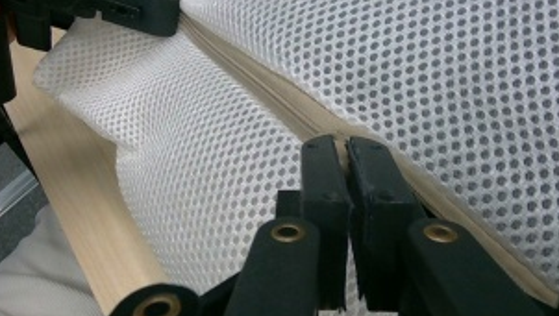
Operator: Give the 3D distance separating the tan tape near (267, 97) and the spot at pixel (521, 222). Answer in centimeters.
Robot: Between the tan tape near (267, 97) and the spot at pixel (521, 222), the distance is 10.6 cm.
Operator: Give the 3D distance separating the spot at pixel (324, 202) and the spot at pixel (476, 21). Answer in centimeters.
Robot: Between the spot at pixel (324, 202) and the spot at pixel (476, 21), the distance is 7.9 cm.
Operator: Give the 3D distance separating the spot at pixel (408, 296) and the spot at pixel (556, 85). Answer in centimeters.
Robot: Between the spot at pixel (408, 296) and the spot at pixel (556, 85), the distance is 6.7 cm.
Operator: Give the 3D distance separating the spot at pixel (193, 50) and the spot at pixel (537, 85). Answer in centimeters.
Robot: Between the spot at pixel (193, 50) and the spot at pixel (537, 85), the distance is 15.6 cm.
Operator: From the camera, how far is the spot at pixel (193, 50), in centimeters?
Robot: From the lens, the spot at pixel (193, 50) is about 20.3 cm away.
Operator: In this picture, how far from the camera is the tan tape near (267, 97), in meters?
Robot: Relative to the camera, the tan tape near (267, 97) sits at a depth of 0.167 m.
